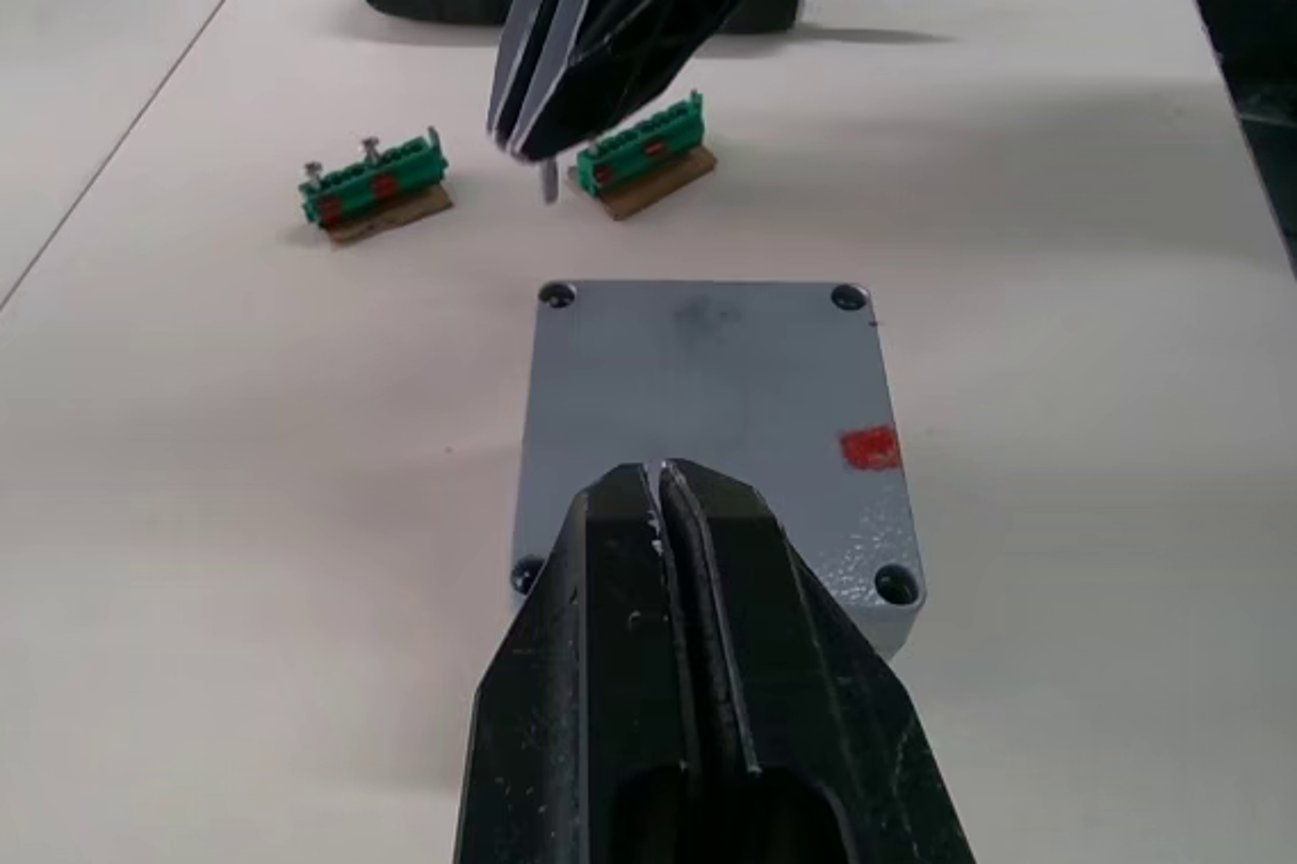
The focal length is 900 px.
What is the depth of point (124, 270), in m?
0.297
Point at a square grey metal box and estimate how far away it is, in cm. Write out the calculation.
Position in the image: (753, 381)
Endpoints: (524, 434), (903, 474)
Size in the image = √((903 - 524)² + (474 - 434)²) = 381 px
Physical size ≈ 7.1 cm
Distance = focal length · physical size / size in the image = 900 · 7.1 / 381 = 16.8 cm
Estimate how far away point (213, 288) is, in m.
0.290
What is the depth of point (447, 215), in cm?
30.2
